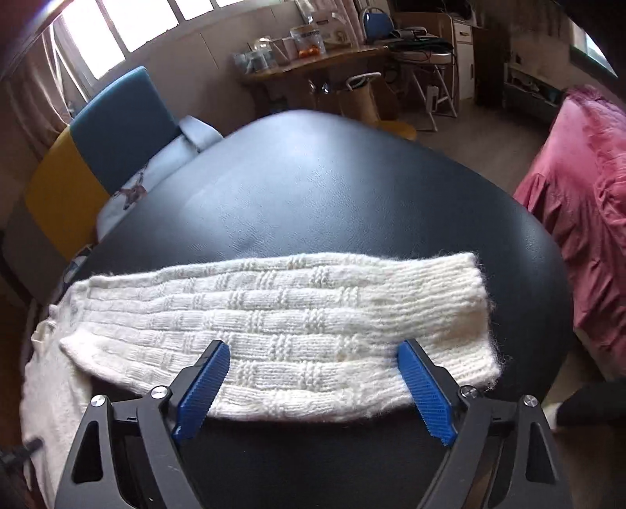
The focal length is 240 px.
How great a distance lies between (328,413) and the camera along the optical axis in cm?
12.0

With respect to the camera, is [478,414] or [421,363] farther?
[421,363]

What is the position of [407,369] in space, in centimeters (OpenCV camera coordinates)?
(4.9, 5.0, 10.6)

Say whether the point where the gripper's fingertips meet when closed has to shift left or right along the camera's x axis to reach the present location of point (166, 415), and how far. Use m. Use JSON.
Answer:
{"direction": "left", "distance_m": 0.050}

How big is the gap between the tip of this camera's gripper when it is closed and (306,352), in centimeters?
1.7

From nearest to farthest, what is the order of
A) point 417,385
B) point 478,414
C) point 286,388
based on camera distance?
point 478,414 < point 417,385 < point 286,388

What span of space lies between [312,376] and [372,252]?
109mm

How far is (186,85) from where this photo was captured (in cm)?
80.2

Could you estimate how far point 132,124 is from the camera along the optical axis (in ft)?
1.994

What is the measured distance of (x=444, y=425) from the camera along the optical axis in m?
0.061

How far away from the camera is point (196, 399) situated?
0.075 metres

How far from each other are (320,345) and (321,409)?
39 millimetres

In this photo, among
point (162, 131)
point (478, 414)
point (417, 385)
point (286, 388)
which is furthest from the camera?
point (162, 131)

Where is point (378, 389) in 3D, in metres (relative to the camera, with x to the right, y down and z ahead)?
(0.039, 0.067, 0.121)

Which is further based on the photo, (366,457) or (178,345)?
(178,345)

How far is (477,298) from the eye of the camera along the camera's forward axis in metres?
0.123

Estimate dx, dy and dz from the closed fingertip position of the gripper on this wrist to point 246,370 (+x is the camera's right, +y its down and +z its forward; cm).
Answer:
(-4.2, 2.9, 1.4)

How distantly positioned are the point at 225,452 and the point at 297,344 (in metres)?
0.109

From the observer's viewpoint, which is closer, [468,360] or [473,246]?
[468,360]

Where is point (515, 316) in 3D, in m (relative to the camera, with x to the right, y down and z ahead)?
(0.154, 0.035, 0.129)

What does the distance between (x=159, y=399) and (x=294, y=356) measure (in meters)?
0.088

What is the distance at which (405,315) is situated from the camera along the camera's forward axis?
0.135 metres

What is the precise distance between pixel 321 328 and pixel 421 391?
73 mm

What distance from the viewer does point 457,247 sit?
0.172m

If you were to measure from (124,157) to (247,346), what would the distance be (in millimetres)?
974

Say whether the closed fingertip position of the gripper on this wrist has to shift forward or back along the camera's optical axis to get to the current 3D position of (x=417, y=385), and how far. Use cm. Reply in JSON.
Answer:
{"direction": "back", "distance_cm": 3.7}

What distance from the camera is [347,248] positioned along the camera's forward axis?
0.200m
